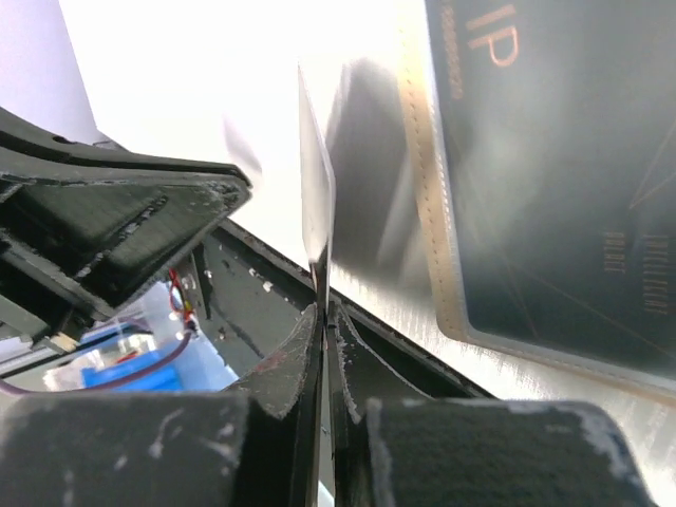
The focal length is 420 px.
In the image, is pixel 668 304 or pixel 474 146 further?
pixel 474 146

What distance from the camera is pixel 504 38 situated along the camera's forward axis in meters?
0.079

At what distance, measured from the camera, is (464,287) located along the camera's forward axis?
0.109 metres

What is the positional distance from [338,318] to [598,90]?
0.278 ft

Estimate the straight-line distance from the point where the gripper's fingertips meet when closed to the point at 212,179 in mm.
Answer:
81

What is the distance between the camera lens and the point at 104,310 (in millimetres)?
183

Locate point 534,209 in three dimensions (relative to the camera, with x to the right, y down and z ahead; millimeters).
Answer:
(41, -10, 85)

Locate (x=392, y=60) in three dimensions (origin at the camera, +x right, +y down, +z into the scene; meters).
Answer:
(0.015, -0.054, 0.112)

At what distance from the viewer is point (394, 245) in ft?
0.445

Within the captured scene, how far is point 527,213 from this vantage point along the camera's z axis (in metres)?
0.087

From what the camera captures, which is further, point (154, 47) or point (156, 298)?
point (156, 298)

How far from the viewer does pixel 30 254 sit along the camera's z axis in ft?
0.526

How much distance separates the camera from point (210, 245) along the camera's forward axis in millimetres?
290

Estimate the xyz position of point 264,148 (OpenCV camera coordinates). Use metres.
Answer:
(-0.033, -0.049, 0.187)

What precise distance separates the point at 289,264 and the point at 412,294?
91 mm

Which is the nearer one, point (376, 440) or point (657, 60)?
point (376, 440)

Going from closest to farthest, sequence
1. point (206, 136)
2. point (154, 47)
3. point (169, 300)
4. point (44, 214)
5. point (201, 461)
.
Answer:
1. point (201, 461)
2. point (44, 214)
3. point (206, 136)
4. point (154, 47)
5. point (169, 300)

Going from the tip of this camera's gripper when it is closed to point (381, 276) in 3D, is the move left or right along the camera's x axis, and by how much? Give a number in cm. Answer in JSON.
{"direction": "right", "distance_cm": 1.9}

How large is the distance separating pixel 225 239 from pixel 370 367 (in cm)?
20.3

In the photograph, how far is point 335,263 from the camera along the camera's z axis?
169mm

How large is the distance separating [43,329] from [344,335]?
133mm

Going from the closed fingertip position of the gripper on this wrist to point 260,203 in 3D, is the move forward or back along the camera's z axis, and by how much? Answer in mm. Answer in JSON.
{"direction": "forward", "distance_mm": 60}

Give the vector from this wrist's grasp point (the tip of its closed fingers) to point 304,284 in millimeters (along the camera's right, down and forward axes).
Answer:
(-13, -6, 59)

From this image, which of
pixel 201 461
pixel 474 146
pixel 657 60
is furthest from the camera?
pixel 474 146

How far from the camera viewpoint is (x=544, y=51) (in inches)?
2.91

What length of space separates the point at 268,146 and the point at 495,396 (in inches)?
5.27

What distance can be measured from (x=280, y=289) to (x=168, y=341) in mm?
438
